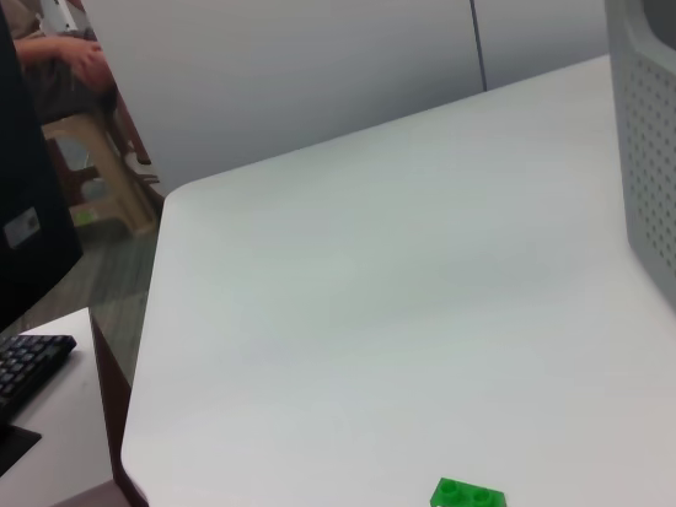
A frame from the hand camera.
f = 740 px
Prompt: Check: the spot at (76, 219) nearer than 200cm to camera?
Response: No.

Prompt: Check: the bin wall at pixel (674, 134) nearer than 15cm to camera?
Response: No.

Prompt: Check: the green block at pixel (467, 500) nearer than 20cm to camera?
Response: No.

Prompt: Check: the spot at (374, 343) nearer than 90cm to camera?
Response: Yes.

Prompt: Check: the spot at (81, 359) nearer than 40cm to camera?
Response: No.

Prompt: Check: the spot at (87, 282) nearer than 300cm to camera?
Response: Yes.

